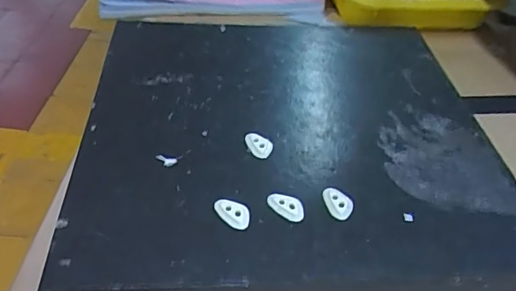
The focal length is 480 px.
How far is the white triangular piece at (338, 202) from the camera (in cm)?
30.8
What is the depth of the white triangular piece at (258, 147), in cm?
34.5
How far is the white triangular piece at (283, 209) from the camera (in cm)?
30.3
